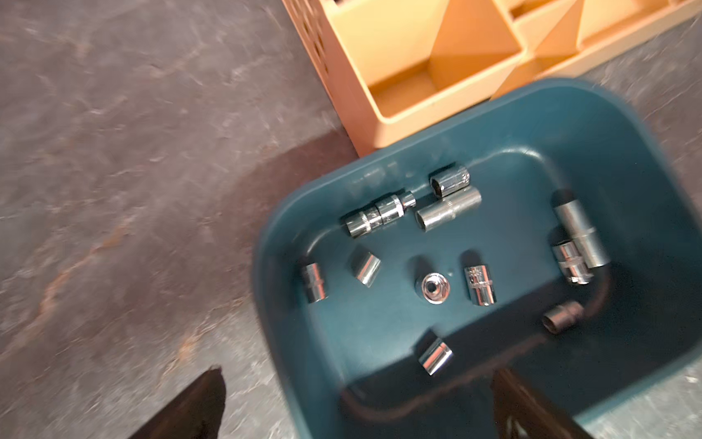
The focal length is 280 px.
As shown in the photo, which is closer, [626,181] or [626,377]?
[626,377]

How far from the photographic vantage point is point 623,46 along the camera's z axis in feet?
0.73

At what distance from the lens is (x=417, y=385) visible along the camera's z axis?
197mm

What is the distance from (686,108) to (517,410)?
320 millimetres

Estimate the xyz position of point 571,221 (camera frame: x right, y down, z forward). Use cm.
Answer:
(16.4, 0.1, 20.2)

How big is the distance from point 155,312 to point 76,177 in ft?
0.42

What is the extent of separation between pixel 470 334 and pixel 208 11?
344mm

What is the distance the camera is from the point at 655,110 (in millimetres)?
233

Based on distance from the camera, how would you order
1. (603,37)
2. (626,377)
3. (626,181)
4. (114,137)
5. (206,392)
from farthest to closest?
(114,137) → (603,37) → (626,181) → (626,377) → (206,392)

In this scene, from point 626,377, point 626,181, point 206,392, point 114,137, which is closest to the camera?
point 206,392

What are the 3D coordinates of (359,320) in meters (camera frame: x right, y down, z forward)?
(0.007, 0.070, 0.206)

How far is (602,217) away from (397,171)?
0.16 m

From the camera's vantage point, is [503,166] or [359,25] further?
[503,166]

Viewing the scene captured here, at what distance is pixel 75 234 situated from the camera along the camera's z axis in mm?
226

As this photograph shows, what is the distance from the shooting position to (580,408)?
0.454ft

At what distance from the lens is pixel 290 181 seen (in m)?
0.23

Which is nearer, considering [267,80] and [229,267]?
[229,267]

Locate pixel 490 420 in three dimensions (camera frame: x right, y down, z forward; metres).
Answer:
(0.082, 0.111, 0.160)

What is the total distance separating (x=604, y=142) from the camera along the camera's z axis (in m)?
0.18

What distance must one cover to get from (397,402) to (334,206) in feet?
0.45

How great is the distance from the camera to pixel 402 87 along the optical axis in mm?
233

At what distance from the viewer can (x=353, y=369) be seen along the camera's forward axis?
0.20 meters

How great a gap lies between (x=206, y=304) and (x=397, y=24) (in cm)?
22.6
